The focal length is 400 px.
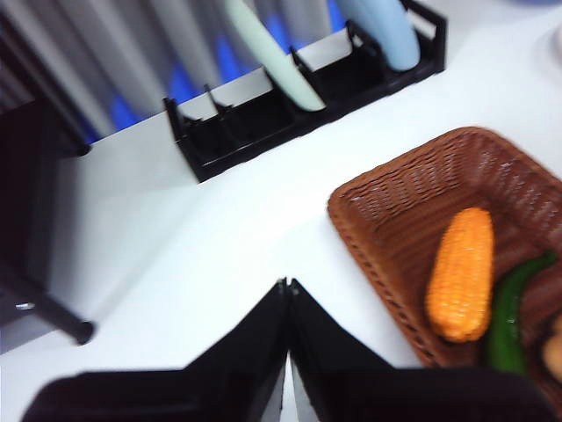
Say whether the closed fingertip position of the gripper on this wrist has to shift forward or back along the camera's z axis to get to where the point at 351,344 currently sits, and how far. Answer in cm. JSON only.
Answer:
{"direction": "back", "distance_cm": 4.5}

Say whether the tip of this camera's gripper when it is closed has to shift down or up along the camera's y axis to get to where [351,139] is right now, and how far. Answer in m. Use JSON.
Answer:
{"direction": "up", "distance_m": 0.130}

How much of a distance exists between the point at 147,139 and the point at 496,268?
57.5 cm

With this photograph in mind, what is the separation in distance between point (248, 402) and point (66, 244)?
1.933 feet

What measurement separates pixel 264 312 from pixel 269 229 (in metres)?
0.398

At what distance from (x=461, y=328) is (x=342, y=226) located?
139 mm

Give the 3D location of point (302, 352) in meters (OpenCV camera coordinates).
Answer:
(0.003, 0.032, 0.092)

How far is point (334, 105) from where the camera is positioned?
593mm

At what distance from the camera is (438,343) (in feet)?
1.033

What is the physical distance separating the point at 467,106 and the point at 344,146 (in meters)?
0.177

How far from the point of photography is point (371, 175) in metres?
0.424

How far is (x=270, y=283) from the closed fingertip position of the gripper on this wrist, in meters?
0.322

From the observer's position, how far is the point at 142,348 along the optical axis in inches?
17.13

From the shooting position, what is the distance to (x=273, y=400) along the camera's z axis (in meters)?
0.100

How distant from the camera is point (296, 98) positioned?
53.3 centimetres

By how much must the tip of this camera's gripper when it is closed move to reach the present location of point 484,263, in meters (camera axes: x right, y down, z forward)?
(0.164, 0.016, 0.202)

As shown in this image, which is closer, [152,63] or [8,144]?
[8,144]

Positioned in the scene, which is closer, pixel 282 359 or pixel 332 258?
pixel 282 359

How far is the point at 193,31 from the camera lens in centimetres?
67.4

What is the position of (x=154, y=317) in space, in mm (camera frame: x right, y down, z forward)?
(-151, 121, 457)

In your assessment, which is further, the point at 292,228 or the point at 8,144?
the point at 8,144

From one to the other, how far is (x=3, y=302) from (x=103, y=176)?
1.066ft

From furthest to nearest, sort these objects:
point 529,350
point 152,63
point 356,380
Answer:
point 152,63 → point 529,350 → point 356,380

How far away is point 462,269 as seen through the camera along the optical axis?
1.086 ft

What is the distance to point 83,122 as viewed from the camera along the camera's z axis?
27.52 inches

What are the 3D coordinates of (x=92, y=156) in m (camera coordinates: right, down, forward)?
(-0.343, -0.098, 0.706)

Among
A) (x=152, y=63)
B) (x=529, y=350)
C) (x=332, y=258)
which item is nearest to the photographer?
(x=529, y=350)
